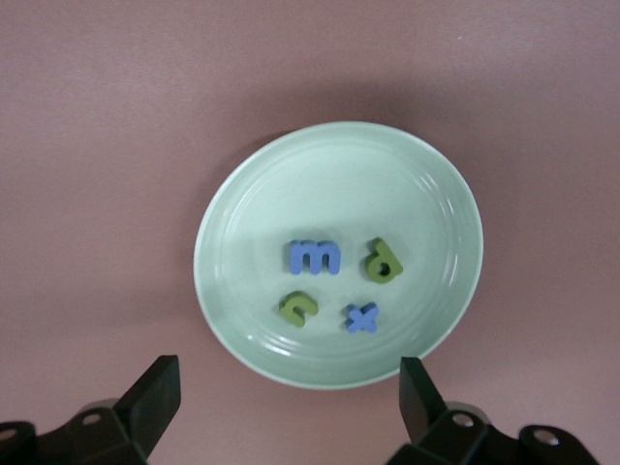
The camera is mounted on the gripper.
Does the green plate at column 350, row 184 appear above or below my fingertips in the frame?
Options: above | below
above
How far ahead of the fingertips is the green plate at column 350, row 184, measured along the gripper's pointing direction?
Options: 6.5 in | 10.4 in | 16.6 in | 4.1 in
4.1 in
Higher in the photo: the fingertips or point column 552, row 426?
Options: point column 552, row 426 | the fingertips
the fingertips
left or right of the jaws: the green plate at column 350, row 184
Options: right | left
right
